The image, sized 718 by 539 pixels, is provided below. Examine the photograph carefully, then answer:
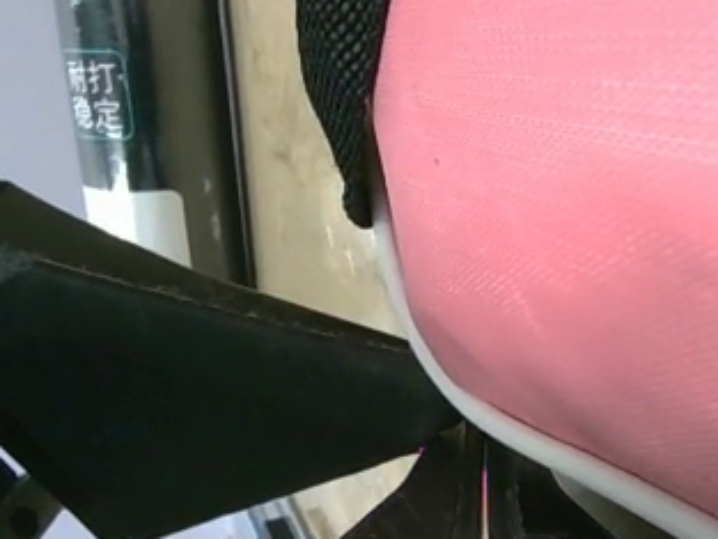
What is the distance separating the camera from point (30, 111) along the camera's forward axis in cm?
53.0

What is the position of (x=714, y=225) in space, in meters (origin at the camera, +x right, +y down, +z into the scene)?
(0.030, -0.004, 0.074)

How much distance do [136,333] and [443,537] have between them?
2.34 inches

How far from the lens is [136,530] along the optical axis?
155 millimetres

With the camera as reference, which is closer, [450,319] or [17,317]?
[450,319]

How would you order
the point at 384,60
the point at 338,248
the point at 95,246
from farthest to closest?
the point at 338,248
the point at 95,246
the point at 384,60

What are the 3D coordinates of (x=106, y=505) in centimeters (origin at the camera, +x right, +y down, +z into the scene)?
(-4.1, 3.9, 15.3)

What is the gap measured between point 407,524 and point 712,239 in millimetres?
44

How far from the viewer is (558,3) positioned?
85mm

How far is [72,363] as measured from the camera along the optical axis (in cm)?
13.7

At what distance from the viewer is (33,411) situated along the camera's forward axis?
0.14m

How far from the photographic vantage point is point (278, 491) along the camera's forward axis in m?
0.14

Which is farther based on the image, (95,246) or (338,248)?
(338,248)

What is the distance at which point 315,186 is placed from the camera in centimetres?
28.5

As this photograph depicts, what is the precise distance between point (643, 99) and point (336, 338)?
0.06 m

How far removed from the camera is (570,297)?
0.09m

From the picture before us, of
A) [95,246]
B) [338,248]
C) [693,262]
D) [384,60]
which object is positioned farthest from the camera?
[338,248]

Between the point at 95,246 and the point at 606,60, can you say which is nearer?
the point at 606,60

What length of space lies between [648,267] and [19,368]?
98 mm

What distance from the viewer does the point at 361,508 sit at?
29.0 cm

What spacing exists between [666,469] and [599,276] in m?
0.02

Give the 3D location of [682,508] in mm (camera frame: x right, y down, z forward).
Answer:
(32, 24, 85)

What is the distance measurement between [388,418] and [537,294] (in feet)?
0.13
